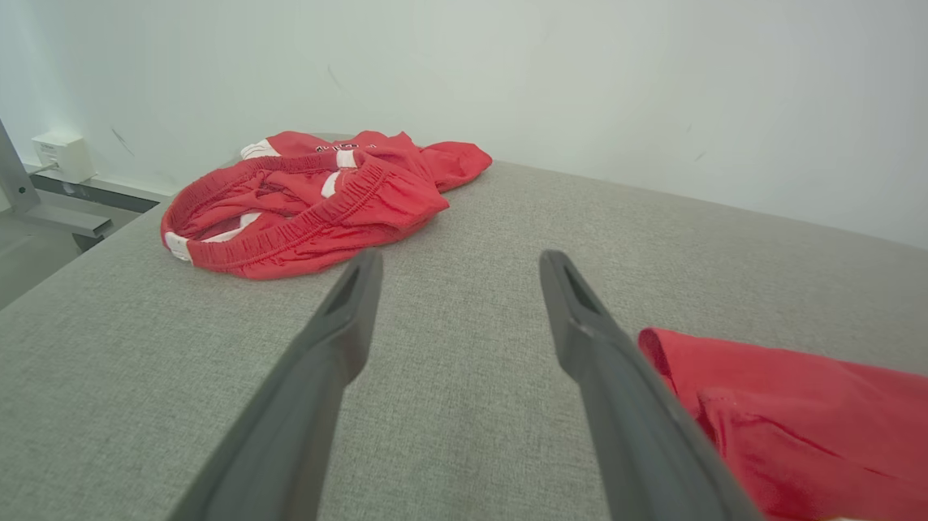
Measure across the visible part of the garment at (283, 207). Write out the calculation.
True size ≈ 27.3 cm
Opposite edges: (170, 251), (455, 142)
Size in pixels = sqrt((455 - 170)^2 + (251 - 142)^2) = 305 px
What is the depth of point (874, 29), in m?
0.466
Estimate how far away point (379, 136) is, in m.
0.420
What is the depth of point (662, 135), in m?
0.583
